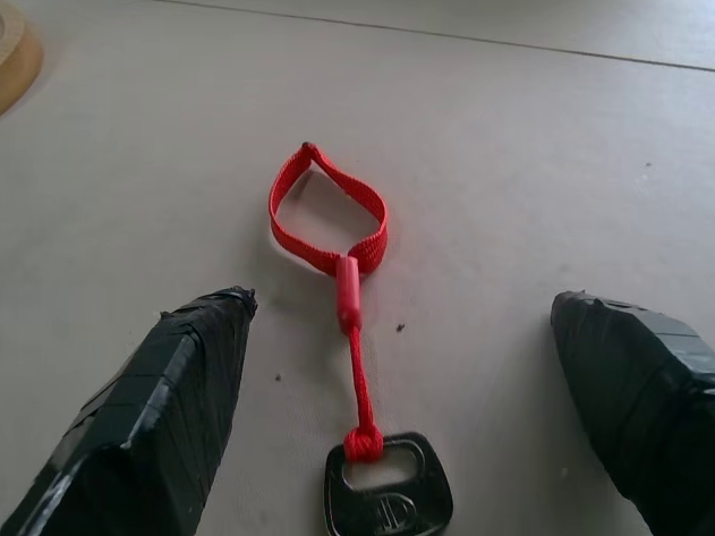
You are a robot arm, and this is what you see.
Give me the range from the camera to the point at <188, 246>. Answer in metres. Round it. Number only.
0.13
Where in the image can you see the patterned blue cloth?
can't see any patterned blue cloth
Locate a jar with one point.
no jar in this image
